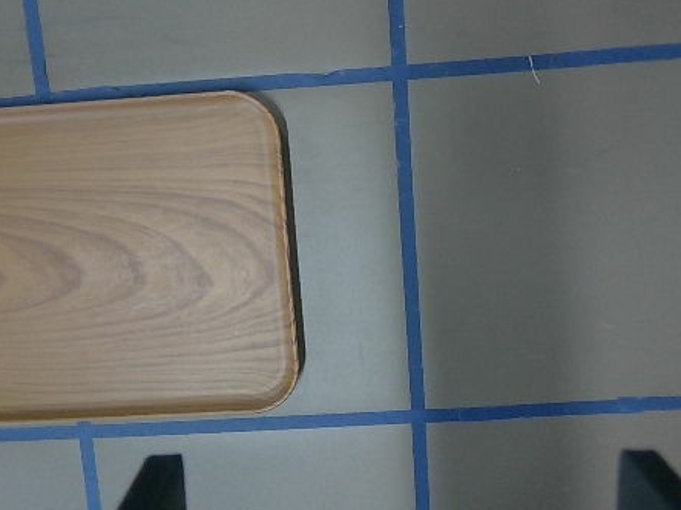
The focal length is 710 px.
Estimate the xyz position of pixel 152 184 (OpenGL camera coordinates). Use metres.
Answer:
(-0.129, 0.049, -0.487)

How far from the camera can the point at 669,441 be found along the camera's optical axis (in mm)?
504

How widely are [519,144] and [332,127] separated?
0.412 ft

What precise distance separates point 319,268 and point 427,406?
0.125 metres

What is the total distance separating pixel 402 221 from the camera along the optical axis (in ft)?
1.587

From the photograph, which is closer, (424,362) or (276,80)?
(276,80)

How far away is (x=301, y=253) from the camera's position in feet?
1.614

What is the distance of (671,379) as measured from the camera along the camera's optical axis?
0.495m

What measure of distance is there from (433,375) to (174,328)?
7.32 inches

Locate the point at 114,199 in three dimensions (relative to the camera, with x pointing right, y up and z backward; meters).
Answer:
(-0.157, 0.038, -0.491)

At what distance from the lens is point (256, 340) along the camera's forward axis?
505mm

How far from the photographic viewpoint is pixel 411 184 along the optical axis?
0.478m

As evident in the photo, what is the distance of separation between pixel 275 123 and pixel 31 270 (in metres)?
0.204

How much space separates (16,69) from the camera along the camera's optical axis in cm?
47.7

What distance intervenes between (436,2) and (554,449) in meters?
0.320

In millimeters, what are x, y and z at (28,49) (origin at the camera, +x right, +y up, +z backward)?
(-212, 139, -474)

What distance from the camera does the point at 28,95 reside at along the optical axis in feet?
1.577

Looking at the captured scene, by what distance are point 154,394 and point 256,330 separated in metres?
0.090

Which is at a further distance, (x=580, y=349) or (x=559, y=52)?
(x=580, y=349)

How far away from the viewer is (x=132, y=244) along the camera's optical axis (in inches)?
19.54

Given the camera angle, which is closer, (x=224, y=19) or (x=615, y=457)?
(x=224, y=19)
